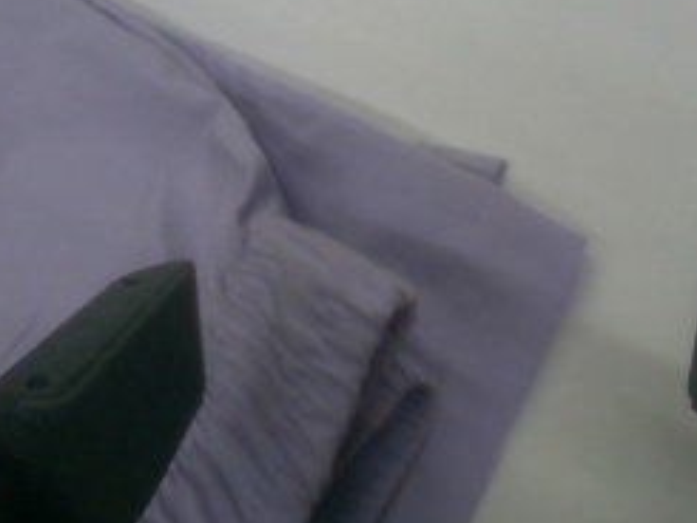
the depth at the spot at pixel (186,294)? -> Close to 9.3cm.
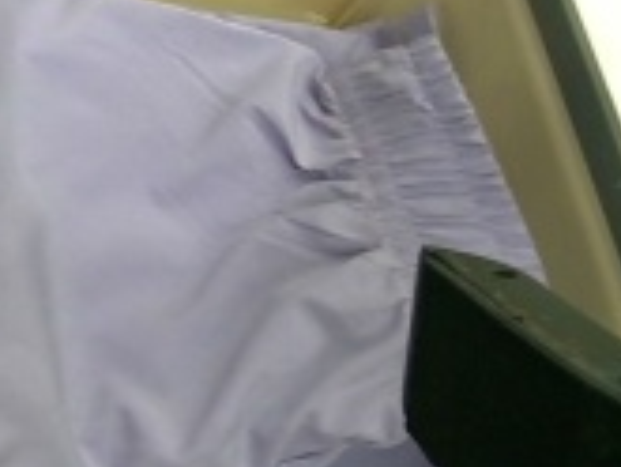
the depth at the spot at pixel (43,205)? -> Close to 23.0cm.
